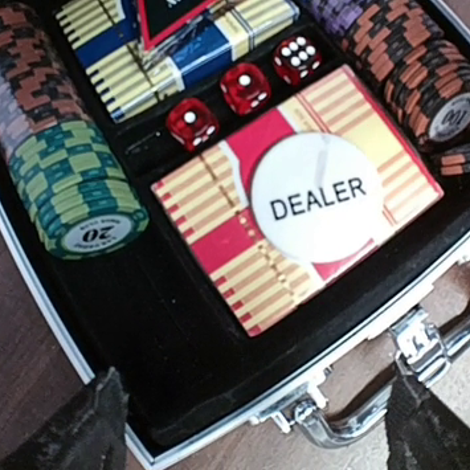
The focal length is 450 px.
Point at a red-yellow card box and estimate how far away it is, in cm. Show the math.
Location: (213, 229)
Opposite edges: (250, 124), (349, 268)
Span in pixels = sqrt((349 - 250)^2 + (268 - 124)^2) = 175 px
Real span ≈ 6.4 cm
Distance = focal length * real span / span in pixels = 450 * 6.4 / 175 = 16.5 cm
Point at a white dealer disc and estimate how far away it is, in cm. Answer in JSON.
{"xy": [317, 196], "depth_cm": 15.4}
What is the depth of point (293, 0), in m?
0.191
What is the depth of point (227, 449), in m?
0.154
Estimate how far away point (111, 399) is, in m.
0.087
